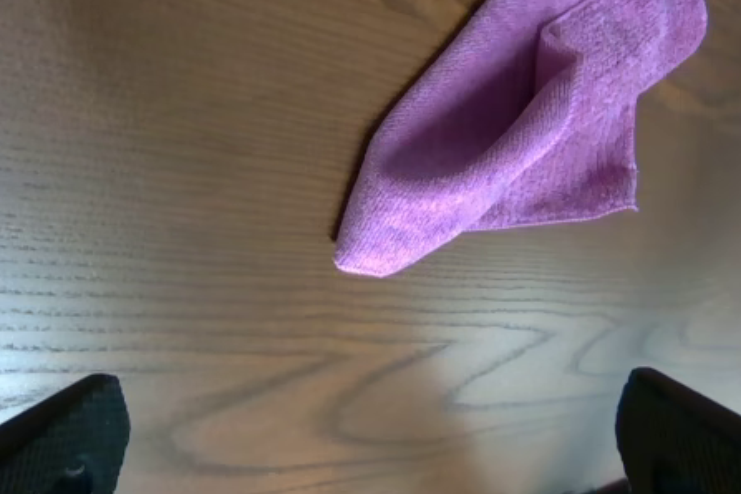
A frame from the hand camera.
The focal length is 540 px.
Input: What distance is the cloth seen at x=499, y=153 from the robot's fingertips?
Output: 216 mm.
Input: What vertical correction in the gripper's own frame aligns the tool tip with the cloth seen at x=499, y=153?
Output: Down: 29 mm.
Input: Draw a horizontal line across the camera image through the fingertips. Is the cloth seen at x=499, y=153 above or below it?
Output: Above.
